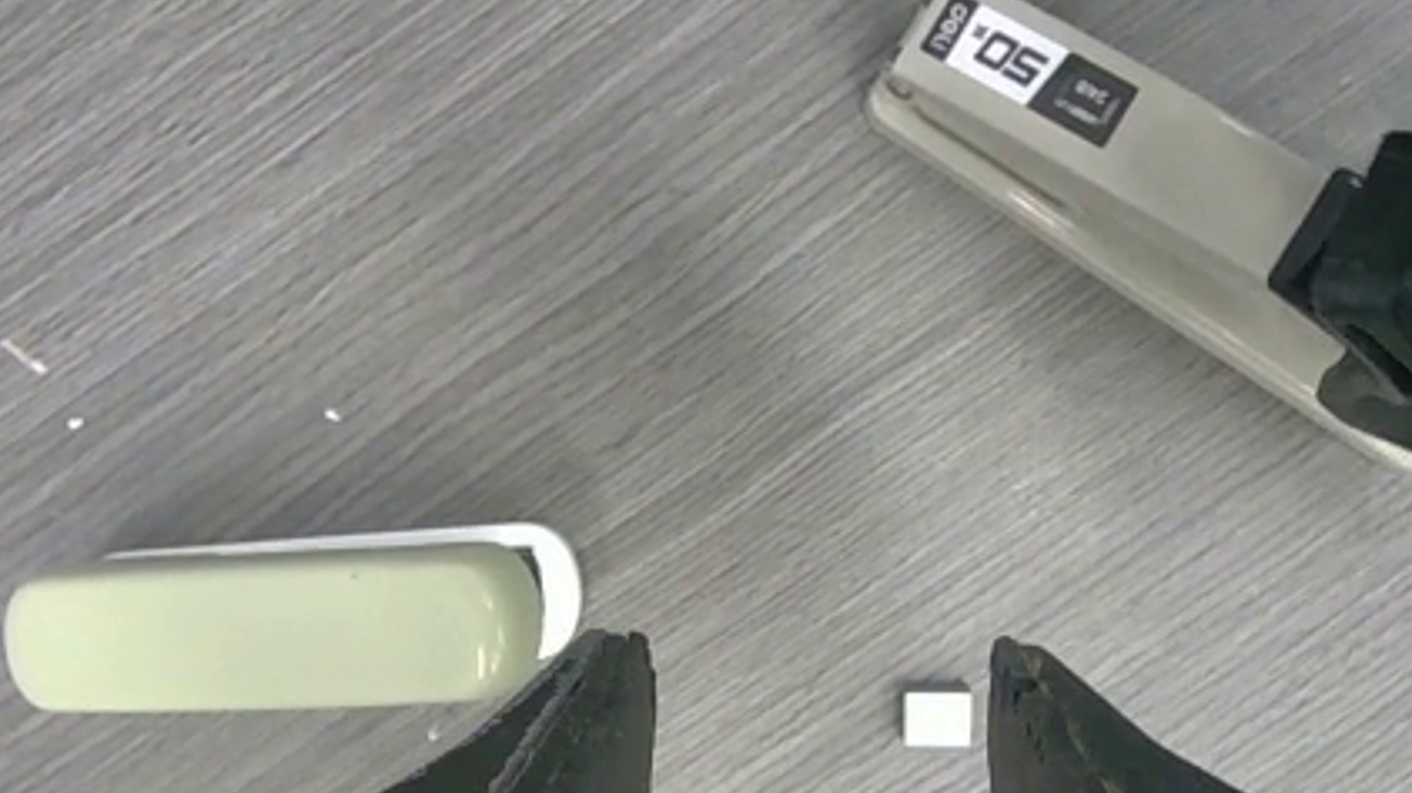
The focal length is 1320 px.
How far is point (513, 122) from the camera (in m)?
0.28
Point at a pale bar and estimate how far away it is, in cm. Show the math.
Pixel: (272, 634)
Opposite edges: (4, 648), (582, 606)
Size in pixels = √((582 - 4)² + (648 - 606)²) = 580 px
True size ≈ 10.9 cm
Depth = focal length × true size / size in pixels = 1320 × 10.9 / 580 = 24.8 cm
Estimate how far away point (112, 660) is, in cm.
24.6
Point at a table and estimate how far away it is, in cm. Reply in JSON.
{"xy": [272, 25], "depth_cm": 27.6}
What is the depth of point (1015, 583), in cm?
28.9
